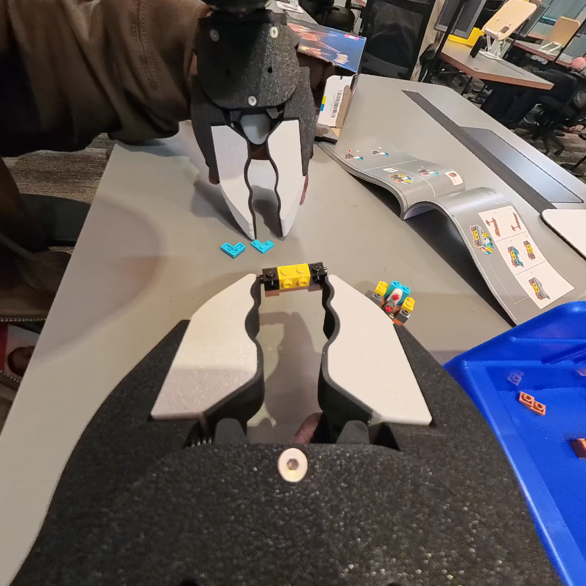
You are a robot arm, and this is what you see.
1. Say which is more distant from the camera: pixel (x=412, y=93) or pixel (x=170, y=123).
pixel (x=412, y=93)
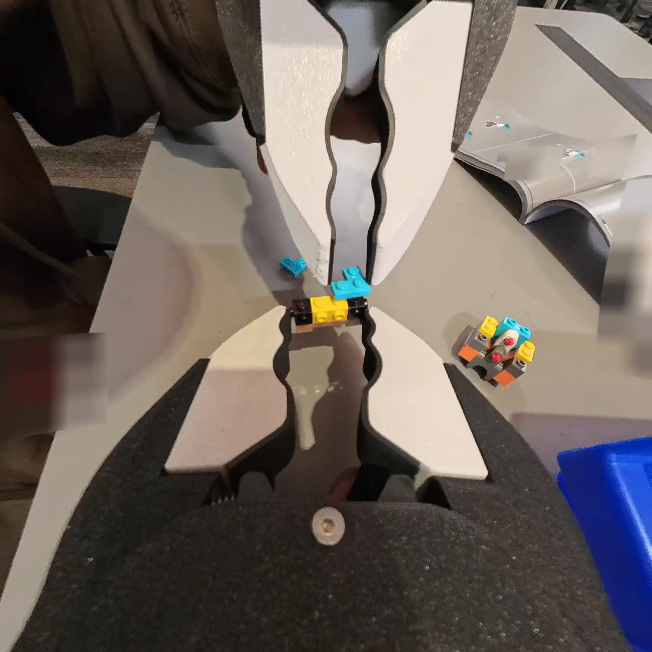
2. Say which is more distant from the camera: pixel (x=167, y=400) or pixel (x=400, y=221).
pixel (x=400, y=221)
